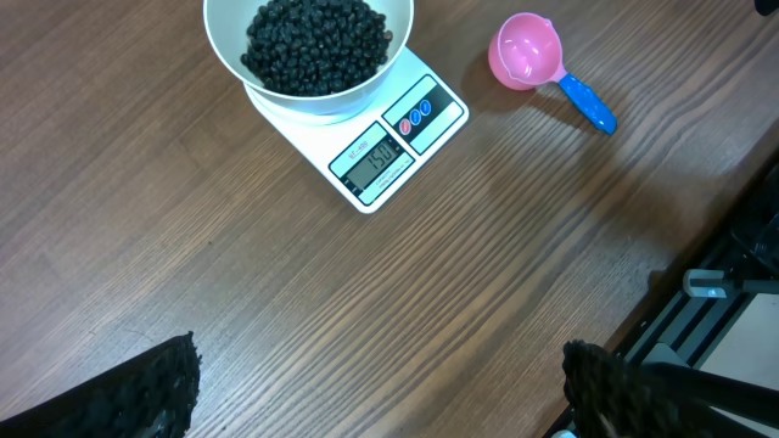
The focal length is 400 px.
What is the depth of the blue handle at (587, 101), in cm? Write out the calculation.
Real size ~ 7.8 cm
Edge pixels: (564, 77), (615, 131)
Apparent size = sqrt((615 - 564)**2 + (131 - 77)**2) = 74 px
Depth = focal length * real size / apparent size = 400 * 7.8 / 74 = 42.2 cm
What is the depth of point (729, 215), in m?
0.41
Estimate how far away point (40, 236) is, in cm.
37.1
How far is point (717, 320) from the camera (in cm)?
39.1
